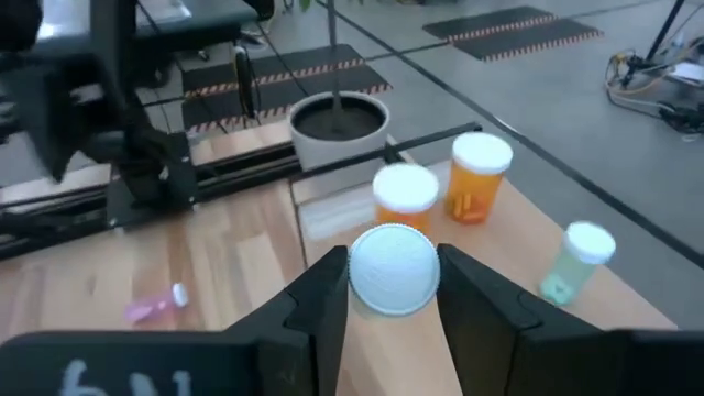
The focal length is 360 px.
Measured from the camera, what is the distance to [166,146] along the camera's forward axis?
0.481m

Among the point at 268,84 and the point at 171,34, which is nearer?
the point at 171,34

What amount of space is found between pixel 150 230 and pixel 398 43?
125.05 inches

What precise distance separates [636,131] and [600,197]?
2.538 ft

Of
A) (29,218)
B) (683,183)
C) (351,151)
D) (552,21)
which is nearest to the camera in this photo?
(351,151)

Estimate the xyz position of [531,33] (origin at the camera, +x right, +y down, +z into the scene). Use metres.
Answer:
(1.659, -1.571, 3.342)

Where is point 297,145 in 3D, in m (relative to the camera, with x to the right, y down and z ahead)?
(-0.074, -0.067, 0.444)

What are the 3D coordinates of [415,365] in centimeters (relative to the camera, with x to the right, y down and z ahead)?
(6.0, 17.0, 36.1)

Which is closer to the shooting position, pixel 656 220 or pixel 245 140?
pixel 245 140

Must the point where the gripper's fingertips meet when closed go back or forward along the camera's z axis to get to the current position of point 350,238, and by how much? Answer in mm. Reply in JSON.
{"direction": "forward", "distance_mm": 185}

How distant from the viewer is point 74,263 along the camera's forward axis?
463 mm

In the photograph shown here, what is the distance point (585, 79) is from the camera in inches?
104.44

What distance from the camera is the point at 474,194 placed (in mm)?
278

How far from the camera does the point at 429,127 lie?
7.340 feet

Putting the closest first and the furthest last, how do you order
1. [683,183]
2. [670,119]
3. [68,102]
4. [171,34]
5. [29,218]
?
[68,102] < [29,218] < [171,34] < [683,183] < [670,119]

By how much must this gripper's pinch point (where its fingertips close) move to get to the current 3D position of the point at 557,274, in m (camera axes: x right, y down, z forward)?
(0.124, 0.032, 0.128)

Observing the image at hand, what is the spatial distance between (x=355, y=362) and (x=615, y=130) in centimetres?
245.5

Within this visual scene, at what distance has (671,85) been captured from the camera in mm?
2496

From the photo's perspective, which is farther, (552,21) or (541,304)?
(552,21)

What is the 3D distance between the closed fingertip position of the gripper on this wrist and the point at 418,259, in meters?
0.009

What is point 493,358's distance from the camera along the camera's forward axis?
6.8 centimetres

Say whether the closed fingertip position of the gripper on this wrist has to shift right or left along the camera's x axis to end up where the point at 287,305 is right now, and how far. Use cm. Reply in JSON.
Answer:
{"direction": "left", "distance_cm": 2.4}

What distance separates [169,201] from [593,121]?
8.233ft

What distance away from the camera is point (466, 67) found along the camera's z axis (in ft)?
9.330

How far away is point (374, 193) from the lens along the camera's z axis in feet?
0.801

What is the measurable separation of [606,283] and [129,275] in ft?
1.676

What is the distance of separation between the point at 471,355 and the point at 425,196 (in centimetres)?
16.3
